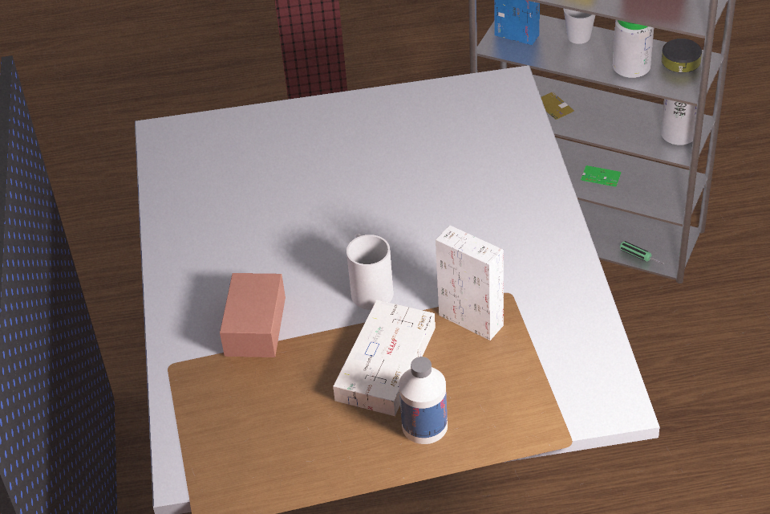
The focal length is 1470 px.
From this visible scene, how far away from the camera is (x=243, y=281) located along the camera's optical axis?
2.384m

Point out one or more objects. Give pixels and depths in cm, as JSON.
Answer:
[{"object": "bottle", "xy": [423, 402], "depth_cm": 213.5}]

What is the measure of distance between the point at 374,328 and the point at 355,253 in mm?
141

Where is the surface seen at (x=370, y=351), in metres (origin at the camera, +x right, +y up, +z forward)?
(-0.022, -0.147, 2.291)

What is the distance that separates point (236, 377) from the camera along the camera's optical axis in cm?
231.7

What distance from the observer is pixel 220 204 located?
2603mm

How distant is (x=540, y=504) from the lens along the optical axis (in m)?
3.069

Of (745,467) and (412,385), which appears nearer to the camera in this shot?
(412,385)

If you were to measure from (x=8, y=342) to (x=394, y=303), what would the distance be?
1.975 ft

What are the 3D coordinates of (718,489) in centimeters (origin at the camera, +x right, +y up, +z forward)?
(69.5, -48.5, 307.0)

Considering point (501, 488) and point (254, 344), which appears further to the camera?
point (501, 488)

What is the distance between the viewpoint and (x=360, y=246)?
2390 millimetres

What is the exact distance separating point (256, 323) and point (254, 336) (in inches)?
0.86

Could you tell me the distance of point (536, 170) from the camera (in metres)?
2.616

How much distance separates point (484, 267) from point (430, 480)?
1.010 metres

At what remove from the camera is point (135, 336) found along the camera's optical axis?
11.378ft

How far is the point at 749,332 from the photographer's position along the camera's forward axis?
11.044ft

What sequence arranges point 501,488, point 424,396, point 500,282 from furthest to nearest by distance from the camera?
point 501,488
point 500,282
point 424,396
